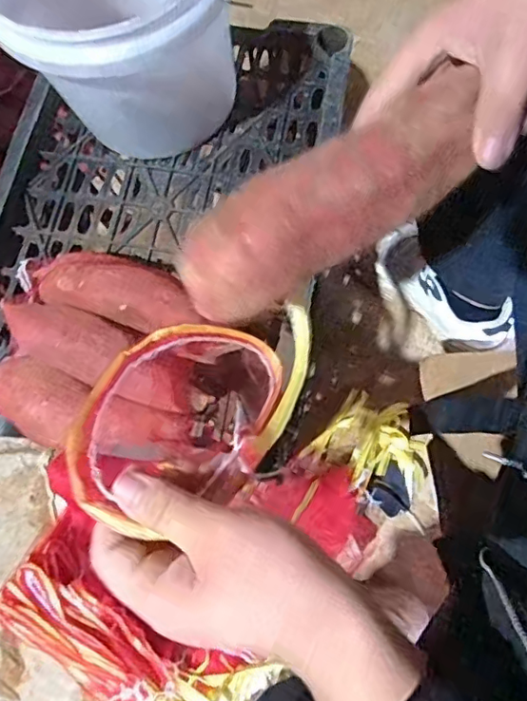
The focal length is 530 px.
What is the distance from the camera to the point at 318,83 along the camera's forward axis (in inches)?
22.17

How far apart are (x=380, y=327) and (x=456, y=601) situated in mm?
446

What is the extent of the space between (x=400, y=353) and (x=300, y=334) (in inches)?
16.54

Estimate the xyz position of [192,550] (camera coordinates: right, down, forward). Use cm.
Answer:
(-3.5, 10.1, 29.8)

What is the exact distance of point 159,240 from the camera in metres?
0.55

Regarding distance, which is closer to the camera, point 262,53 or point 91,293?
point 91,293

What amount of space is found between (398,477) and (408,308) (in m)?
0.23

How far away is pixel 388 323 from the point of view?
0.80 m

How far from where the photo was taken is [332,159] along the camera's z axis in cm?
25.9

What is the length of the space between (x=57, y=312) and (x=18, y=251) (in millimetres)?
148

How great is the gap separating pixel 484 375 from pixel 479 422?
0.08 metres

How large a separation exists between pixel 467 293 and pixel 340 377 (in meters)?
0.22

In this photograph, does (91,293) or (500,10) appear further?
(91,293)

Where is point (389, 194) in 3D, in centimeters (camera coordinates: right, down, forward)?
(6.7, -8.3, 26.9)

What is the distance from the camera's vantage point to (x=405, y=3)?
0.89 metres

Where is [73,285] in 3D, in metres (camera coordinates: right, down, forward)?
(-0.158, -0.057, 0.458)

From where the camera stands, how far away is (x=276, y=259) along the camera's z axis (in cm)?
26.7

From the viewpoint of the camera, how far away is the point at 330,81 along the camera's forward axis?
534mm

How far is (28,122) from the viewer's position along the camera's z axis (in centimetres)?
57.8

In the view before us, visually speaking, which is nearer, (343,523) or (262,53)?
(262,53)

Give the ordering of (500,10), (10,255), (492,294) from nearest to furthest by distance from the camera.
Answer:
(500,10) < (10,255) < (492,294)

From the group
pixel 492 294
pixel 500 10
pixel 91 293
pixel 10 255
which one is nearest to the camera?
pixel 500 10

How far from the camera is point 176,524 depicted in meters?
0.31
